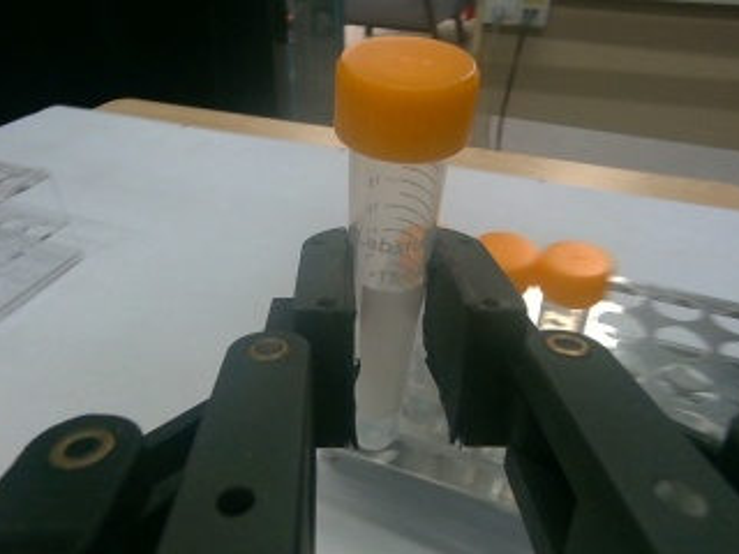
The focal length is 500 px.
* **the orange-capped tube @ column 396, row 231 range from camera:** 7.6 cm.
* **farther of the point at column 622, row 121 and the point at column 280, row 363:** The point at column 622, row 121.
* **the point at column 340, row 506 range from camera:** 22.2 cm.
